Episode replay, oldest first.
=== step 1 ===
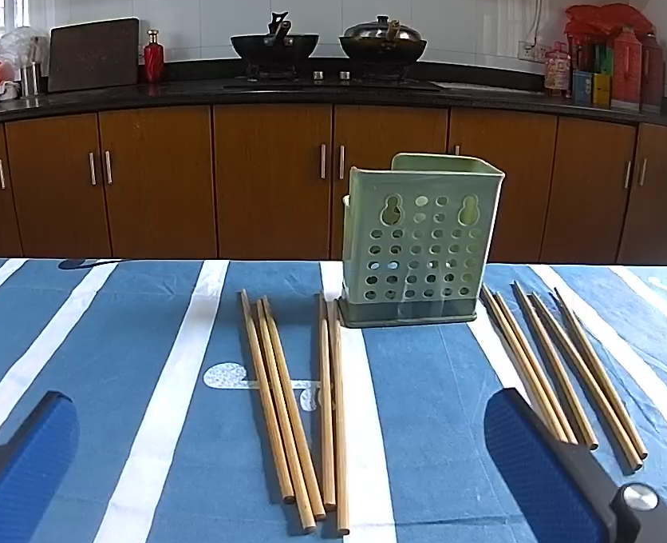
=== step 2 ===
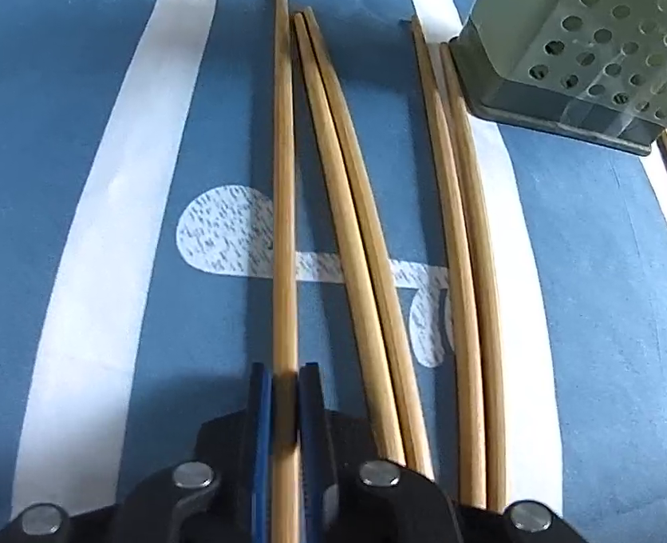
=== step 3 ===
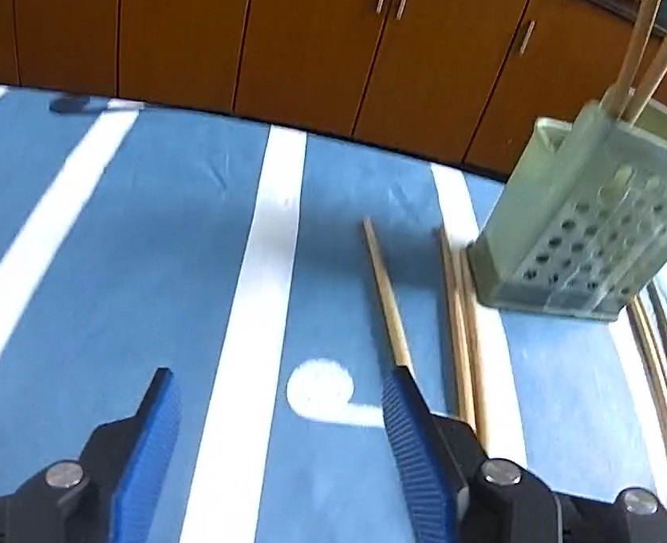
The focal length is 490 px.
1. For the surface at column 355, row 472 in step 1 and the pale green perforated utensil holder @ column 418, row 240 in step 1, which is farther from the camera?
The pale green perforated utensil holder @ column 418, row 240 in step 1.
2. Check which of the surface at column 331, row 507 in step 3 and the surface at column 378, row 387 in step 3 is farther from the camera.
The surface at column 378, row 387 in step 3.
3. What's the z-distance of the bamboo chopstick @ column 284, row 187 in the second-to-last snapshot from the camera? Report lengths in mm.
155 mm.
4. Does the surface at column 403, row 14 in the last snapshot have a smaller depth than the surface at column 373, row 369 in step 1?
No.
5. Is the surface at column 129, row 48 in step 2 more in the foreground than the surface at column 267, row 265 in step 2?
No.
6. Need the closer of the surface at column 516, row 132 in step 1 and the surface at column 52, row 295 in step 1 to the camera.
The surface at column 52, row 295 in step 1.
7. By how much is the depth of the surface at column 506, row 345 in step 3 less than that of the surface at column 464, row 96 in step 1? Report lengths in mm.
1193 mm.
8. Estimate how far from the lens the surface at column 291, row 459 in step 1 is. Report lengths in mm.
277 mm.
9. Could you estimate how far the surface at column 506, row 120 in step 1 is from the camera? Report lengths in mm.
1504 mm.
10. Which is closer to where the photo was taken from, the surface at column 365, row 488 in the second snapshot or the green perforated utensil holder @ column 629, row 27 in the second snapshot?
The surface at column 365, row 488 in the second snapshot.
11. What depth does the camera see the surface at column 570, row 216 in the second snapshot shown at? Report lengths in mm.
189 mm.
